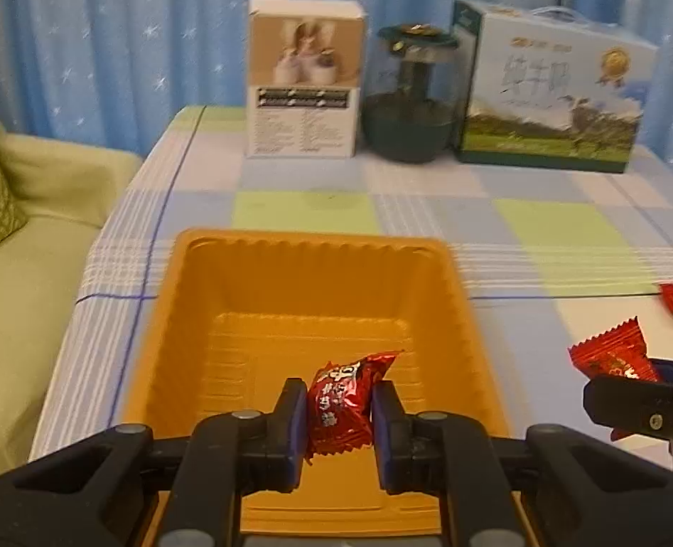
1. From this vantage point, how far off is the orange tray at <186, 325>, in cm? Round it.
36 centimetres
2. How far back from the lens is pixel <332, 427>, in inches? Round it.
6 inches
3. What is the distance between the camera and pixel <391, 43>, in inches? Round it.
23 inches
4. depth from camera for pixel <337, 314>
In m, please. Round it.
0.43 metres
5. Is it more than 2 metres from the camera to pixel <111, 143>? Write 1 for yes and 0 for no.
0
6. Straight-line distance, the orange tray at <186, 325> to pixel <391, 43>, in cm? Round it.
41 centimetres
